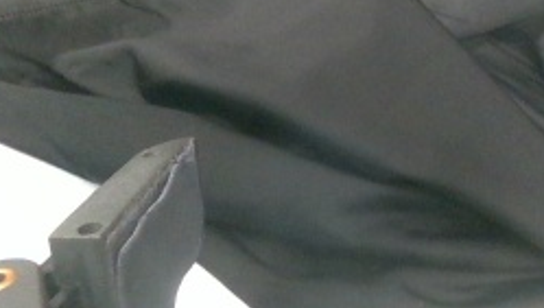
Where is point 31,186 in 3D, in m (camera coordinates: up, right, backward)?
(-0.011, -0.080, -0.170)

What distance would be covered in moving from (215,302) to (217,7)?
13.4 cm

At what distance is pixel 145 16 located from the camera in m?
0.220

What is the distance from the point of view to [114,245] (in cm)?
6.9

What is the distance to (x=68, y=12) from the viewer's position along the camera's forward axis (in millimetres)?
221

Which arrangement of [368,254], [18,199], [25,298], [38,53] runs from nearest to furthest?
[25,298]
[368,254]
[18,199]
[38,53]

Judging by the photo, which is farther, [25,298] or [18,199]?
[18,199]

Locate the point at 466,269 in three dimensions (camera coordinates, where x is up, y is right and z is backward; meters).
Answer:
(-0.036, 0.061, -0.143)

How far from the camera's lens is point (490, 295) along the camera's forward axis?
0.140 m

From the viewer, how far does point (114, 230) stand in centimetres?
7.0

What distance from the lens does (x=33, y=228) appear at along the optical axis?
16.1 cm

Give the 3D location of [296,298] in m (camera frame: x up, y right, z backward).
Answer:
(-0.039, 0.007, -0.130)

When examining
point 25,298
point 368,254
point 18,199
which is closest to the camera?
point 25,298

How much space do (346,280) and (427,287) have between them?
1.01 inches

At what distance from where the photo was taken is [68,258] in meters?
0.069

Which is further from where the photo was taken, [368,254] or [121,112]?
[121,112]

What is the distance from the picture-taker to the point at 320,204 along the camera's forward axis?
0.447ft

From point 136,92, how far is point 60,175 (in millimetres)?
43

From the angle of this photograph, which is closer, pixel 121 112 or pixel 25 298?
pixel 25 298

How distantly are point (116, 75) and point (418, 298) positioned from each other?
0.142m

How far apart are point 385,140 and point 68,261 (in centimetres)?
10.5

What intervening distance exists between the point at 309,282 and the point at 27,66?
148mm

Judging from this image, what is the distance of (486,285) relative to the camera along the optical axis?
5.58 inches
